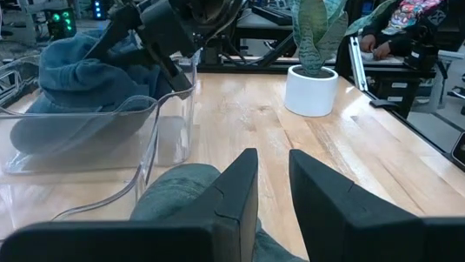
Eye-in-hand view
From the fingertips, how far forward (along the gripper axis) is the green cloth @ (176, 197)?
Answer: 0.046 m
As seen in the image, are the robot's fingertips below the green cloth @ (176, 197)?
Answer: No
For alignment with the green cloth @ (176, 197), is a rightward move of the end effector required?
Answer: No
